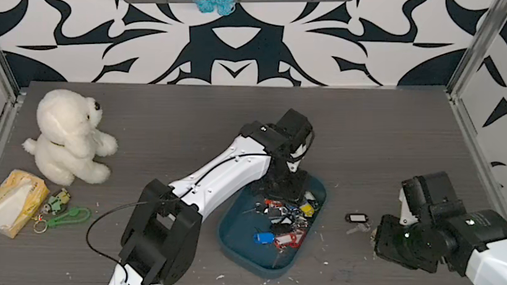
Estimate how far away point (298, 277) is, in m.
0.912
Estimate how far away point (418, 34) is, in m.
1.149
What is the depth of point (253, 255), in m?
0.939
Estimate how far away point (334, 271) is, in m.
0.920
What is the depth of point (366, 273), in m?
0.922
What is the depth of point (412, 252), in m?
0.699
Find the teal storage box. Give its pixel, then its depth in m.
(237, 229), 0.969 m
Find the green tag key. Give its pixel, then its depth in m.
(55, 211), 0.984 m
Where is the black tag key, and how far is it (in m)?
(361, 221), 0.985 m
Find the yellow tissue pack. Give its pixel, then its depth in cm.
(16, 201), 96.6 cm
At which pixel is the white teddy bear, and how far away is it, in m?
(71, 145), 0.923 m
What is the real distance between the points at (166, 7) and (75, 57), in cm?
27.9
